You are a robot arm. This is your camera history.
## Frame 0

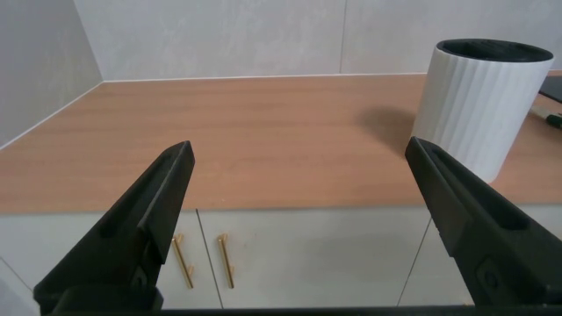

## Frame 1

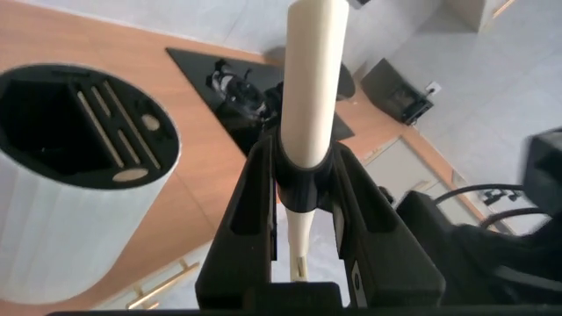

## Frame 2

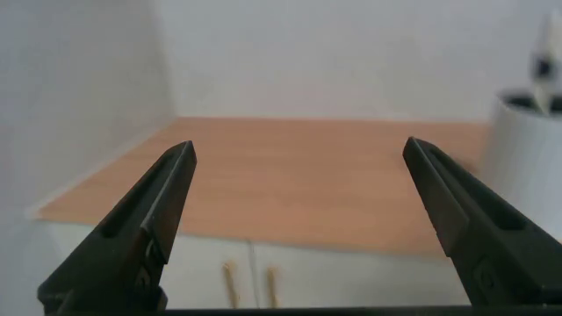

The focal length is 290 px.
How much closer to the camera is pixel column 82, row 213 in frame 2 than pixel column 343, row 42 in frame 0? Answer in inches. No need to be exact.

14 in

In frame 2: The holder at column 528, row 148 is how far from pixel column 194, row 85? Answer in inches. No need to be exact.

36 in

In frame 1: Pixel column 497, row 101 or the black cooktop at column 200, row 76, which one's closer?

the black cooktop at column 200, row 76

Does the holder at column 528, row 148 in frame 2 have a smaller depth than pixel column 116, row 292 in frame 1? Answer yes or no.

no

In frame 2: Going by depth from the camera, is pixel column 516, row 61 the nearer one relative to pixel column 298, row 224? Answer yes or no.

no

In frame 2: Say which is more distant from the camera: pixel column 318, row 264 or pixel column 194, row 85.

pixel column 194, row 85

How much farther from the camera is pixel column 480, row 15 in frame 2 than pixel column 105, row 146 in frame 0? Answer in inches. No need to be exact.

8 in

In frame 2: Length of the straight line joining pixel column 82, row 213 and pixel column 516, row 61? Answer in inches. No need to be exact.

47 in

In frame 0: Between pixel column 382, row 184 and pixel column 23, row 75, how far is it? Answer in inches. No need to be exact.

32 in

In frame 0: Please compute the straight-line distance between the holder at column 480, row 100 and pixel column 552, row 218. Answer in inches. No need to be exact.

12 in

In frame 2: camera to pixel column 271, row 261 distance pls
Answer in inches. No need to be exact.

20 in

